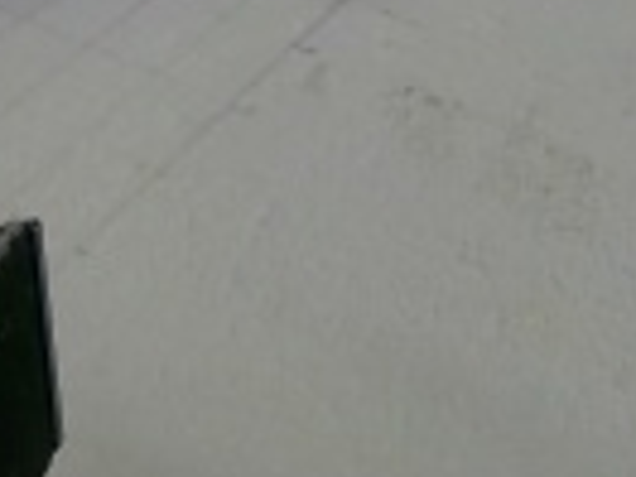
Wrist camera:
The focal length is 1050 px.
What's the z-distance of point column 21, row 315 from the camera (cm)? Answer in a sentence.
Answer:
From where the picture was taken, point column 21, row 315 is about 9.4 centimeters away.
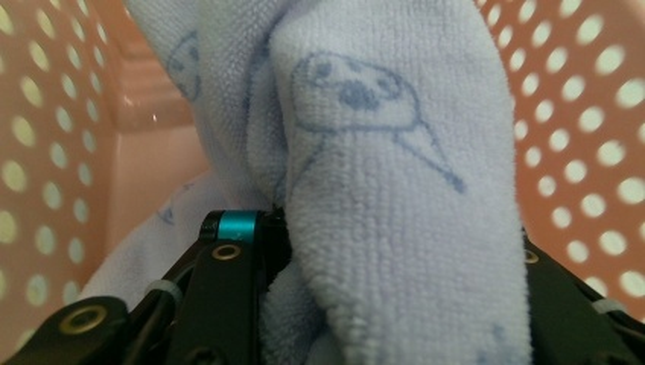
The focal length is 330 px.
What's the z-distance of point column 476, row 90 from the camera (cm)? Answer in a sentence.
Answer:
From where the picture was taken, point column 476, row 90 is about 6.2 centimeters away.
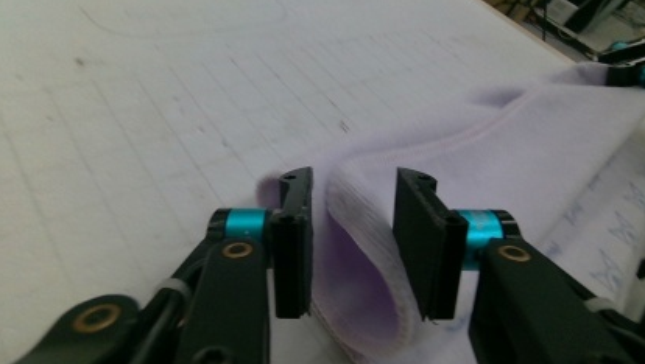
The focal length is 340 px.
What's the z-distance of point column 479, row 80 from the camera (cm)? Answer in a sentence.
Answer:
From where the picture was taken, point column 479, row 80 is about 31.1 centimeters away.
